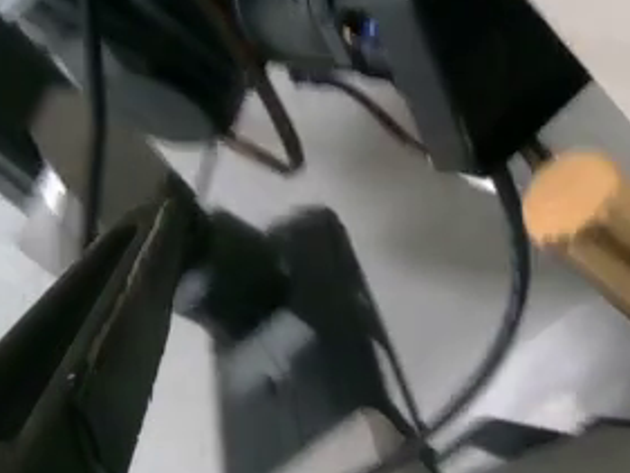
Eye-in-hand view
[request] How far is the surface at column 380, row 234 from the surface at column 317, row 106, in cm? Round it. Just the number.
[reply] 16
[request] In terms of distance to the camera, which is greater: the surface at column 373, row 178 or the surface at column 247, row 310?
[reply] surface at column 373, row 178
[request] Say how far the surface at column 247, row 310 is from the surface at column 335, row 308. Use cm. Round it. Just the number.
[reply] 6
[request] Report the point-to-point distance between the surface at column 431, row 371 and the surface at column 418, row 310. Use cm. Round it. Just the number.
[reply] 10
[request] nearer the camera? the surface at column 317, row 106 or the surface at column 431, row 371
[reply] surface at column 317, row 106
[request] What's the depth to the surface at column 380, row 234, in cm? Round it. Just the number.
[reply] 78
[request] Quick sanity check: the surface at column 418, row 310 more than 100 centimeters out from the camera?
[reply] no
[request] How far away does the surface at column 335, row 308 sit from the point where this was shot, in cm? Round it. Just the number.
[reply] 48
